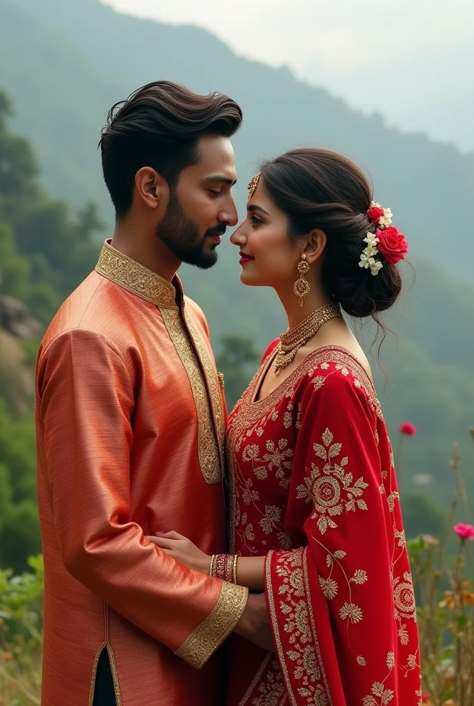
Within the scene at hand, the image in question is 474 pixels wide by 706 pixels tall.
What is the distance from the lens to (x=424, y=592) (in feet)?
11.4

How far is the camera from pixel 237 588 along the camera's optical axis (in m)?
1.81

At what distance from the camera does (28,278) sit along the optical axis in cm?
2647

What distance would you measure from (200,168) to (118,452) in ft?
2.31

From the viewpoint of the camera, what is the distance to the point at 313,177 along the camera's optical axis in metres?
1.93

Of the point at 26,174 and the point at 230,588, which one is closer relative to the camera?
the point at 230,588

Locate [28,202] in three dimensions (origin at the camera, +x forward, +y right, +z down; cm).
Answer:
(2786, -703, -507)

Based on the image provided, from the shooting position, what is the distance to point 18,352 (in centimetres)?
1842

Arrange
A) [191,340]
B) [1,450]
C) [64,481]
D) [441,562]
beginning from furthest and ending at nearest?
[1,450] > [441,562] > [191,340] > [64,481]

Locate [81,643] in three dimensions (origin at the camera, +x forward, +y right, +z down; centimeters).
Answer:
(180, -34, 63)

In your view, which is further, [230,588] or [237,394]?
[237,394]

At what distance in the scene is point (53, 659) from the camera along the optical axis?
1.89 m

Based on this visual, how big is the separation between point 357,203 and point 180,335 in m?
0.54

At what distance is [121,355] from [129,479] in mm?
266

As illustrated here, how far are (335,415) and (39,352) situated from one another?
672 millimetres

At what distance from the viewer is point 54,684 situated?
6.17 feet

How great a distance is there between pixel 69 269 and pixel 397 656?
2722 centimetres

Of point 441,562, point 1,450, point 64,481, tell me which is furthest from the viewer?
point 1,450

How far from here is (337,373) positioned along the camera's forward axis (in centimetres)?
179

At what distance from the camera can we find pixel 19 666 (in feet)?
13.0

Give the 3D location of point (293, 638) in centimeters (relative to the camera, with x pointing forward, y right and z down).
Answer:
(176, 12, 61)

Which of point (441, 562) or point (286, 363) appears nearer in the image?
point (286, 363)

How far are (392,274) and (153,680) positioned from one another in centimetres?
107
